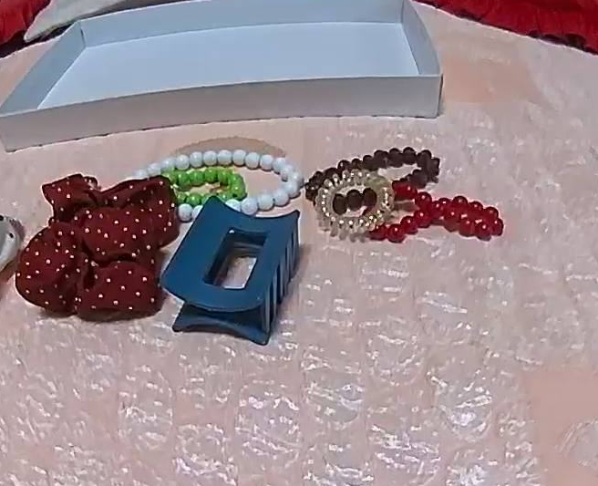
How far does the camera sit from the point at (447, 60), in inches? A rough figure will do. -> 18 in
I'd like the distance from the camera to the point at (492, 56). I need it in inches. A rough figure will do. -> 19 in
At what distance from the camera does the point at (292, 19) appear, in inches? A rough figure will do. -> 21 in
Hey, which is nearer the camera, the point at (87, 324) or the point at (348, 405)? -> the point at (348, 405)
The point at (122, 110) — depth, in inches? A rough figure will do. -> 15 in
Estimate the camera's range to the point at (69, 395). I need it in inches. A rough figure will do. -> 9 in
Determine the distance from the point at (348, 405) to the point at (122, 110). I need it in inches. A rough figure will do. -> 11 in
